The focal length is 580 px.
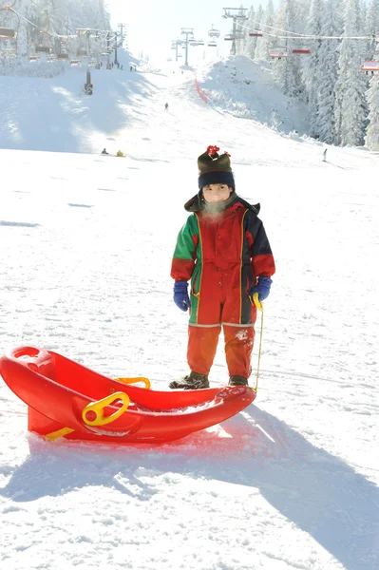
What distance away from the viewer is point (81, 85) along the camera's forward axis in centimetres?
4562

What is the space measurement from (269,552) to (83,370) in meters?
1.38

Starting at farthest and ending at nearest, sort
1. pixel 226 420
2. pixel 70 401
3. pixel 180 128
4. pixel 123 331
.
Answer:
pixel 180 128
pixel 123 331
pixel 226 420
pixel 70 401

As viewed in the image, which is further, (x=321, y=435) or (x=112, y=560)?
(x=321, y=435)

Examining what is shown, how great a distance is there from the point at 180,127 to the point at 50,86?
1298cm

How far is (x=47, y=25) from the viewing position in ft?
82.3

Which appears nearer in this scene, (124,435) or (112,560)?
(112,560)

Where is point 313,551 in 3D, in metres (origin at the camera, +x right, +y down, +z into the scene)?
(0.42, 0.90, 1.96)

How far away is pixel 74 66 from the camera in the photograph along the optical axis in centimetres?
5394

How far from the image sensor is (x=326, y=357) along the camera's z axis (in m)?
4.23

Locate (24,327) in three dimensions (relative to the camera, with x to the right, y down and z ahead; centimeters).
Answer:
(-124, 32, 436)

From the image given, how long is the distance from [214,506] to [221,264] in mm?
1303

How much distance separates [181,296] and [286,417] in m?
0.86

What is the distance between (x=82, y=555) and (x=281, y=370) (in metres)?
2.27

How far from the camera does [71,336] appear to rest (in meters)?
4.22

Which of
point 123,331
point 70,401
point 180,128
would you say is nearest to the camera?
point 70,401

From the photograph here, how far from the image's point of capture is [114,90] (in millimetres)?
45344

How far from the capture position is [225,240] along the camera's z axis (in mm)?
3074

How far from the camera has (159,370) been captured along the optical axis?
12.2 ft

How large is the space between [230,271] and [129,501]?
135 cm

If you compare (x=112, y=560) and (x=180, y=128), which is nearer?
(x=112, y=560)

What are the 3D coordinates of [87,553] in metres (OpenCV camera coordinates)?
(-0.32, 0.86, 1.85)

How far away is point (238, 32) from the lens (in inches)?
2239
